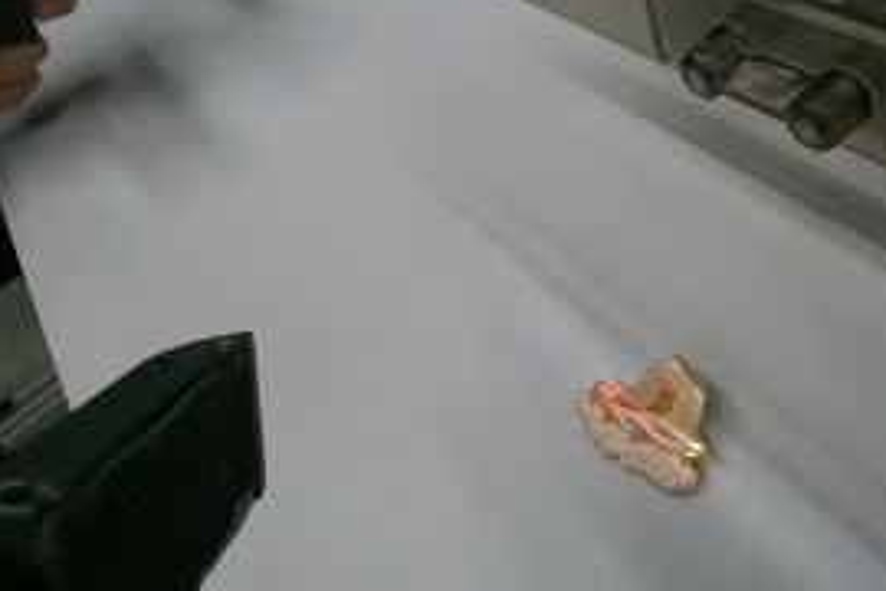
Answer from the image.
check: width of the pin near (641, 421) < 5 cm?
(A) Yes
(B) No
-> A
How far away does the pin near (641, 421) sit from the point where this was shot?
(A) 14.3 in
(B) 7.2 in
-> B
